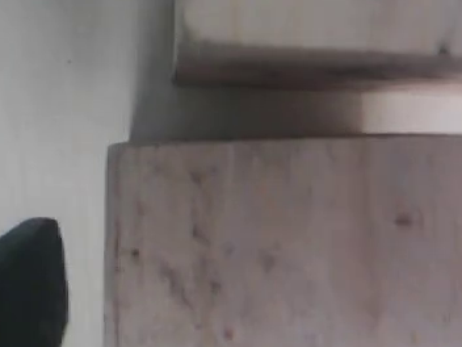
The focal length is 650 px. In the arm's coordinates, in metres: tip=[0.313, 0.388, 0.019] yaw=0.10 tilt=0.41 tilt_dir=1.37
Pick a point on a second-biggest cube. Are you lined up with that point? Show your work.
Second-biggest cube: at (290, 283)
Where the gripper would land: (277, 258)
Offset right in the image ≈ -0.002 m
Offset up in the image ≈ 0.001 m
Image right, in the arm's axes = (cos(yaw), sin(yaw)) = (cos(0.10), sin(0.10)) = (0.995, 0.100)
Image up, in the arm's axes = (-sin(yaw), cos(yaw)) = (-0.100, 0.995)
Move = offset right · image right + offset up · image up = -0.002 · (0.995, 0.100) + 0.001 · (-0.100, 0.995) = (-0.002, 0.001) m
Target = tip + move = (0.313, 0.388) + (-0.002, 0.001) = (0.311, 0.389) m
Length of the move = √((-0.002)² + 0.001²) = 0.002 m
Lined up (within 0.02 m)? 0.002 < 0.02, so yes
